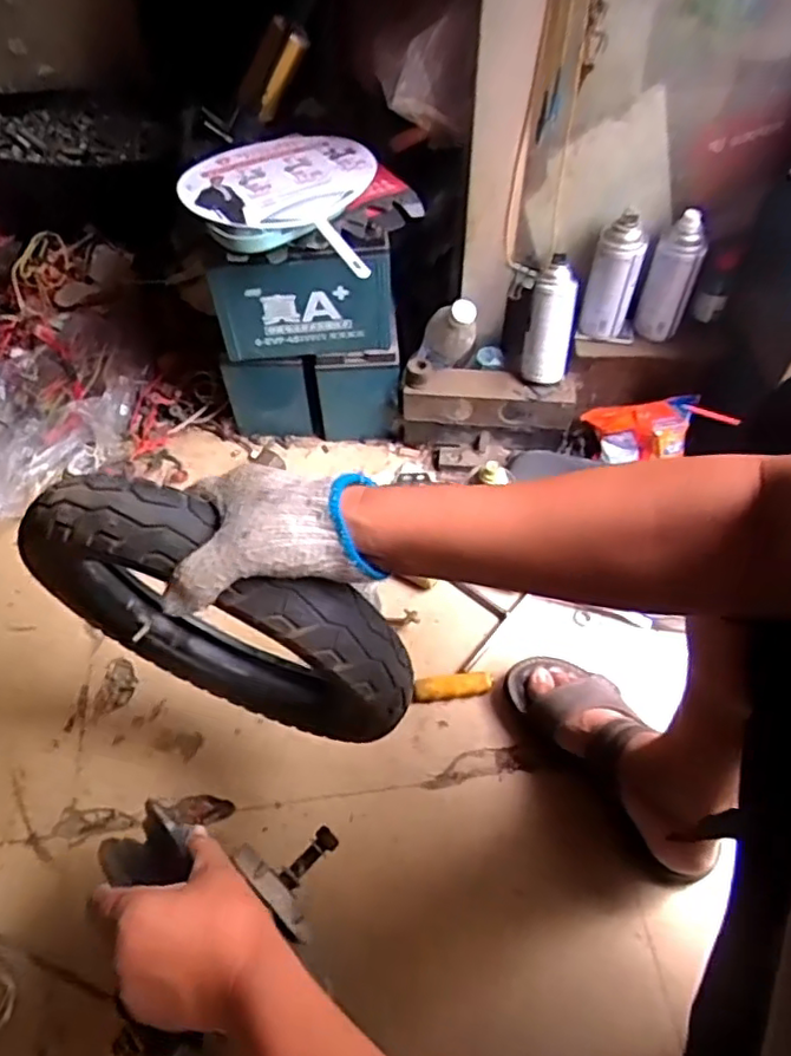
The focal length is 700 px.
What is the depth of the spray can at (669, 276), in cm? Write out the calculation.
Endpoints: (695, 208), (648, 341)
Physical size ≈ 18.6 cm
Size in pixels = sqrt((695 - 648)^2 + (341 - 208)^2) = 141 px
Depth = focal length * physical size / size in pixels = 700 * 18.6 / 141 = 92.3 cm
